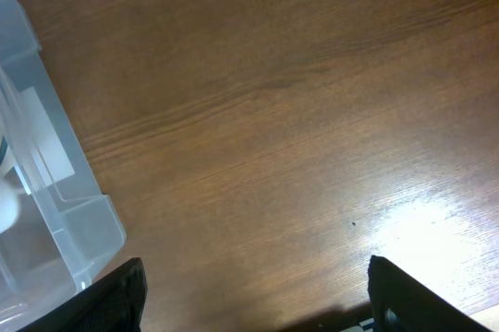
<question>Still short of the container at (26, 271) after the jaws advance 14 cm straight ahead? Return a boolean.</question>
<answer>True</answer>
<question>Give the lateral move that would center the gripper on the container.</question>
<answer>30.6 cm to the left or so.</answer>
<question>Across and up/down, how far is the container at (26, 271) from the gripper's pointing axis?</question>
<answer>Move the gripper 30.6 cm to the left and 22.8 cm down.</answer>
